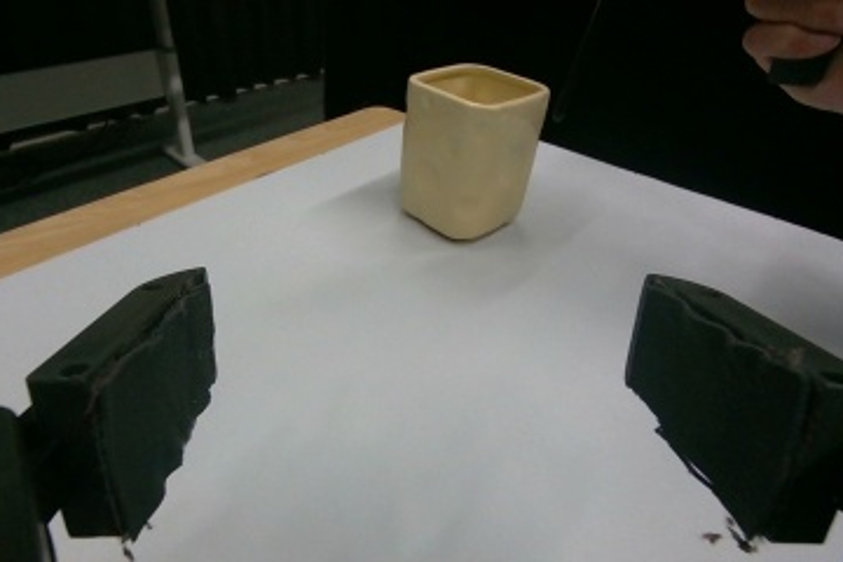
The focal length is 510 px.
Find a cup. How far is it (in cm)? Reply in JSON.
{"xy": [476, 106], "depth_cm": 33.3}
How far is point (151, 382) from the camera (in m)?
0.07
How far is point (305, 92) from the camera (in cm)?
252.8
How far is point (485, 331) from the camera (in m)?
0.33
